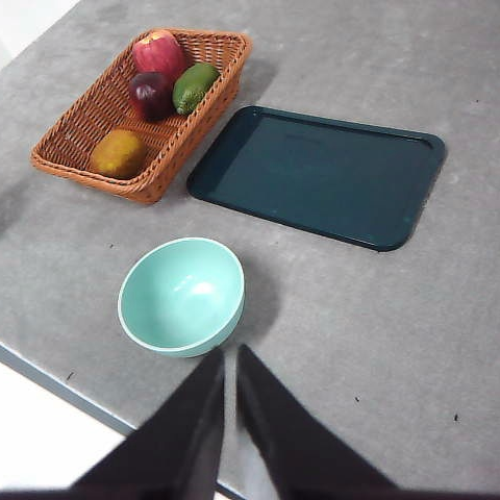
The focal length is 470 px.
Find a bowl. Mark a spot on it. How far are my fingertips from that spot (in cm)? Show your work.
Where the fingertips would meet: pixel (231, 361), depth ≈ 12.3 cm
Bowl: pixel (180, 297), depth ≈ 48.2 cm
Forward = object depth - fingertip depth = 48.2 - 12.3 = 35.9 cm
Right of the fingertips ≈ -5.0 cm
Down from the fingertips ≈ 2.1 cm
Distance = √(forward² + right² + down²) = √(35.9² + (-5.0)² + 2.1²) = 36.3 cm
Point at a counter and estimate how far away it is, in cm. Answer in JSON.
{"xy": [386, 314], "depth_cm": 42.5}
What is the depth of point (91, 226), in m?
0.582
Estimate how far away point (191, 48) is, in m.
0.680
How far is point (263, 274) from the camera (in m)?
0.482
